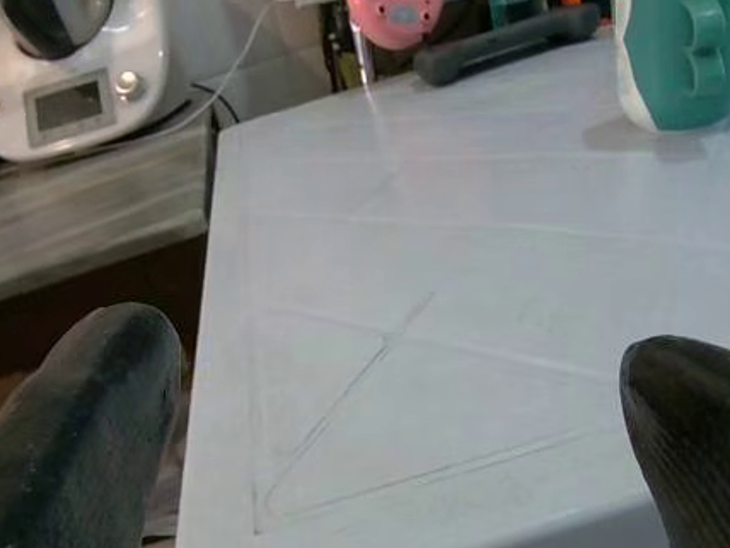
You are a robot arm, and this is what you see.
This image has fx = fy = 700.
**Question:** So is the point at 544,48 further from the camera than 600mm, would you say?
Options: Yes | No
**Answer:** Yes

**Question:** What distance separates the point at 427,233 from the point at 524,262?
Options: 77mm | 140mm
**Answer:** 77mm

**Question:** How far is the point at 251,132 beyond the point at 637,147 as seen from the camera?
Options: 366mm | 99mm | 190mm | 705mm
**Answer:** 366mm

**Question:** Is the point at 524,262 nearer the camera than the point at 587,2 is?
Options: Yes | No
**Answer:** Yes

